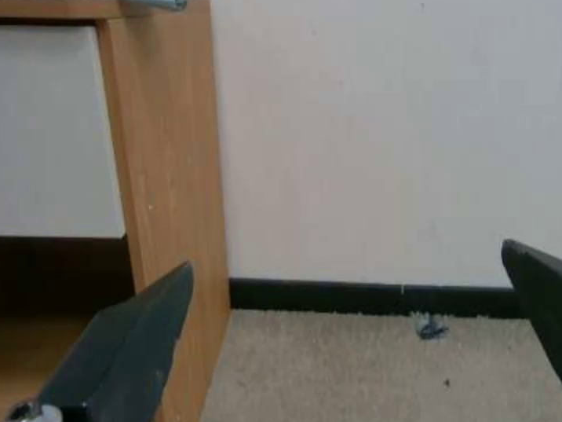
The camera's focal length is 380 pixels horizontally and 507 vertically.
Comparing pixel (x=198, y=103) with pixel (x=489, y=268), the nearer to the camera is pixel (x=198, y=103).
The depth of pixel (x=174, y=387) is 19.8 inches.
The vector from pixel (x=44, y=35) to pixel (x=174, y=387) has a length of 13.0 inches.
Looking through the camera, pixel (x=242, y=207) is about 31.9 inches away.
